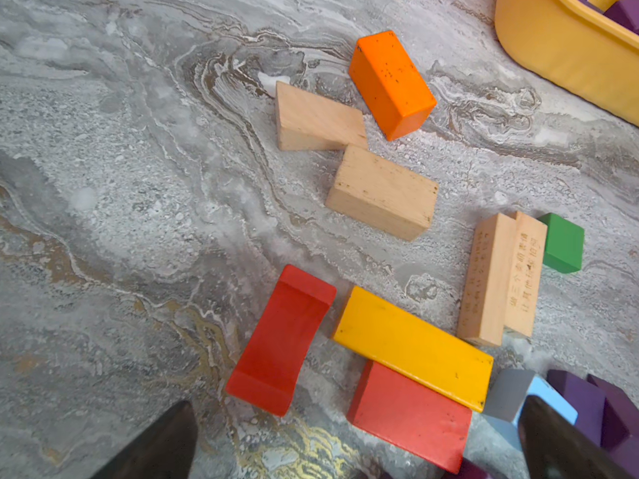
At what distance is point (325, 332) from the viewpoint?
18.7cm

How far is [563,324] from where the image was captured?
0.21 meters

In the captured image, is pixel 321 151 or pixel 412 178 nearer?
pixel 412 178

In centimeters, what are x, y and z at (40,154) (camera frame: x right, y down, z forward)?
(-14.5, -4.3, 19.2)

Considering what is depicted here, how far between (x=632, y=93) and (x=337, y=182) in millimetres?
266

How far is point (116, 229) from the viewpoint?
0.613ft

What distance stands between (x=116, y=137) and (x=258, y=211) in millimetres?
87

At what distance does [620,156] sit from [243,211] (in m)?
0.32

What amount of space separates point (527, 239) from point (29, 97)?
305mm

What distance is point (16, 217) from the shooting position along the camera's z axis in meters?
0.18

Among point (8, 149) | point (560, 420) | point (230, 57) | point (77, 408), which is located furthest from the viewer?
point (230, 57)

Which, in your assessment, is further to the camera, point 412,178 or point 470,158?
point 470,158

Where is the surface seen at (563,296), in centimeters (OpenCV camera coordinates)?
(17.2, 3.8, 21.4)

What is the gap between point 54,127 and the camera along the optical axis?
0.645 feet

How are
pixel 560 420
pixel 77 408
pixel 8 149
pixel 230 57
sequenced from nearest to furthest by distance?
pixel 560 420 < pixel 77 408 < pixel 8 149 < pixel 230 57

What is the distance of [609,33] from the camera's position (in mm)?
204

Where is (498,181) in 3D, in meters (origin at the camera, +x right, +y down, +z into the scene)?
(0.135, -0.041, 0.231)

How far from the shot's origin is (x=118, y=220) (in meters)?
0.19

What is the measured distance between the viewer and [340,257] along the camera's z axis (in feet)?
0.65

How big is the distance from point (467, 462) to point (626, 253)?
7.99 inches

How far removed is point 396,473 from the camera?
0.570ft

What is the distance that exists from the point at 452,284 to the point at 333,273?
0.256 feet

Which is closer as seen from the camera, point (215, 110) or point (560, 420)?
point (560, 420)
